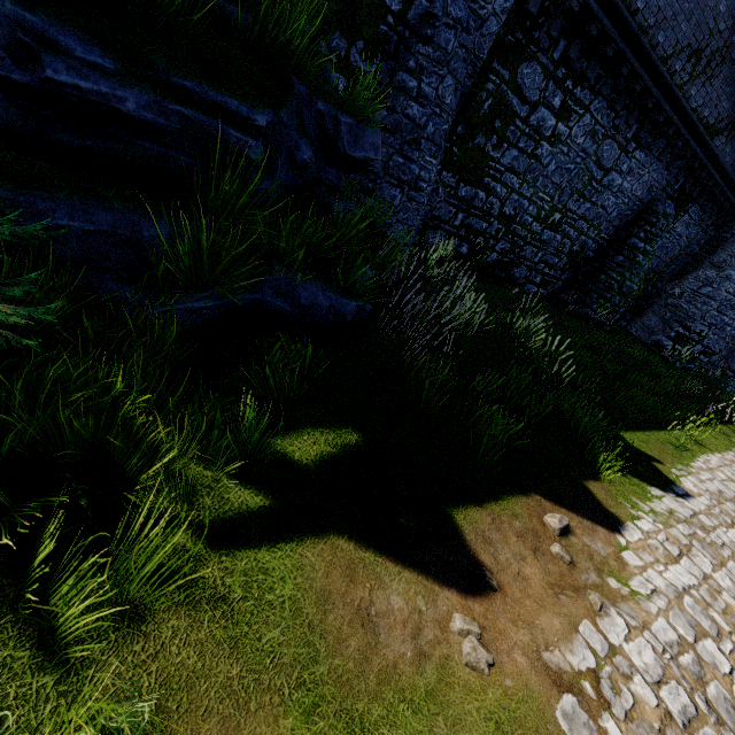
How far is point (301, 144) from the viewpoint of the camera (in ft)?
16.4

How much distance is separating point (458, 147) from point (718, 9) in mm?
8443

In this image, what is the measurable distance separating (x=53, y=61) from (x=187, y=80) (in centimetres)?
107

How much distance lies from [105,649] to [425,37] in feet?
38.3

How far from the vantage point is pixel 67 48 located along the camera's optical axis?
3.04 meters

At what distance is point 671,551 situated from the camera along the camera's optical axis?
496 centimetres

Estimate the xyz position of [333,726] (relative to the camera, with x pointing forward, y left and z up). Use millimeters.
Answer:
(2156, 199, -2106)

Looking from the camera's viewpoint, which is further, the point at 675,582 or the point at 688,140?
the point at 688,140

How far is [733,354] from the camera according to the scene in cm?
2431

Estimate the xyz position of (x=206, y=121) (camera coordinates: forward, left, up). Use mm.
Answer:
(3715, 1631, 2490)

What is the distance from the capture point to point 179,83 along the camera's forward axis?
3.61 m

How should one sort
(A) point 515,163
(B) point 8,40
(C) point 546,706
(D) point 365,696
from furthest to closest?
(A) point 515,163, (B) point 8,40, (C) point 546,706, (D) point 365,696

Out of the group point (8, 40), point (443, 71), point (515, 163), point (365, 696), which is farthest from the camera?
point (515, 163)

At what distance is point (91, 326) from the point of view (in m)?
3.48

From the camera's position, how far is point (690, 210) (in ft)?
57.7

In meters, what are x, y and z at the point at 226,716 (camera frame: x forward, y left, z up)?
(1.95, 0.75, -1.85)

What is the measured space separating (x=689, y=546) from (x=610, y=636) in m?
3.02

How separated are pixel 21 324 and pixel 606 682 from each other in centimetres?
543

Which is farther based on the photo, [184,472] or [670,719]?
[670,719]

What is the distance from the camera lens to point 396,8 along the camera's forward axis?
832 centimetres

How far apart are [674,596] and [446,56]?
36.3ft

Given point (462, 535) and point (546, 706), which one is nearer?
point (546, 706)

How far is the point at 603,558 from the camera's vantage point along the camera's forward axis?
446 cm
